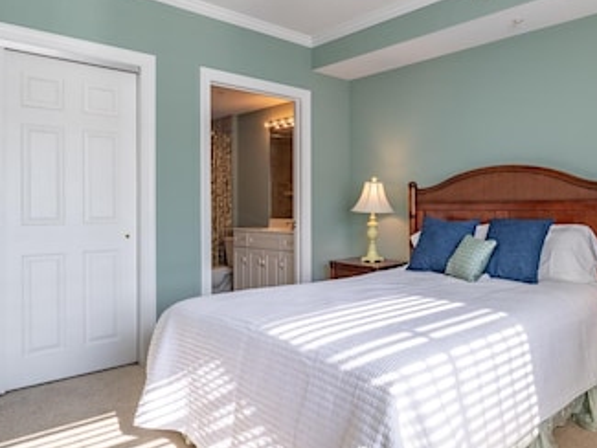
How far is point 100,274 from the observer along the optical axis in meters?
3.72

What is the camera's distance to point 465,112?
12.5ft

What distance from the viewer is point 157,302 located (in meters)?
3.80

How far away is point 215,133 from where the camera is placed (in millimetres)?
7026

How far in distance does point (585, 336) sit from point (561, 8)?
200 centimetres

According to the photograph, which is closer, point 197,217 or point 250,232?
point 197,217

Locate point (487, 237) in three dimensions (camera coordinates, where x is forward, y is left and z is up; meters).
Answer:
(3.17, -1.24, -0.09)

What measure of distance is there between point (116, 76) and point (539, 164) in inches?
117

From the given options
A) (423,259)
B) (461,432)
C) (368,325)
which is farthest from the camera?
(423,259)

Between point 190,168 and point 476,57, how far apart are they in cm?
231

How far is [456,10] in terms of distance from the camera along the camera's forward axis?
3.28 metres

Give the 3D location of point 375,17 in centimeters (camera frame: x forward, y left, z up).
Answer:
(387, -62, 161)

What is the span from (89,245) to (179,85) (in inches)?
49.8

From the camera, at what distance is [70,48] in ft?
11.2

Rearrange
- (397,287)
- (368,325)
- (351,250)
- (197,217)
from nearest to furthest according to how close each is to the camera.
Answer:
(368,325), (397,287), (197,217), (351,250)

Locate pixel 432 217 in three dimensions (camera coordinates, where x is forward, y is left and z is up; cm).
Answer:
(372, -102, 5)

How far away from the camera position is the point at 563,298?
2383mm

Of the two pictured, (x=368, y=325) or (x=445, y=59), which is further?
(x=445, y=59)

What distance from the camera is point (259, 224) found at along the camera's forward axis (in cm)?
642

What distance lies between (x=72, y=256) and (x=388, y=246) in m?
2.42

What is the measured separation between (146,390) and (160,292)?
1.33m

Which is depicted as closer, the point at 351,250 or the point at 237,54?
the point at 237,54

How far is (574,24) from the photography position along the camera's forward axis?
309cm
